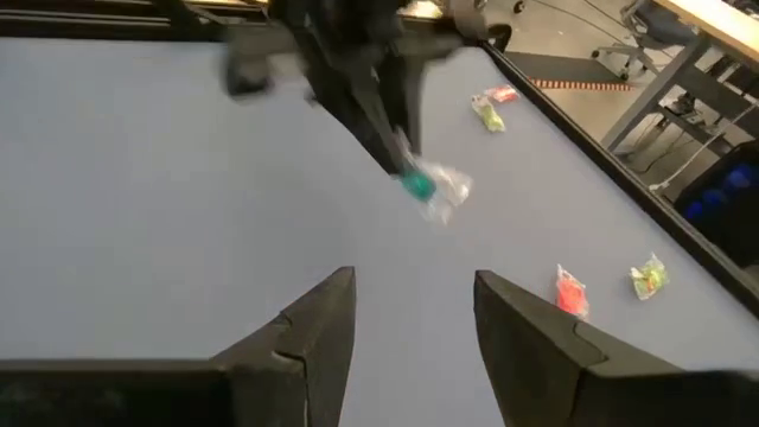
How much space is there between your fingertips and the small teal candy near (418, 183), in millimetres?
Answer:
157 millimetres
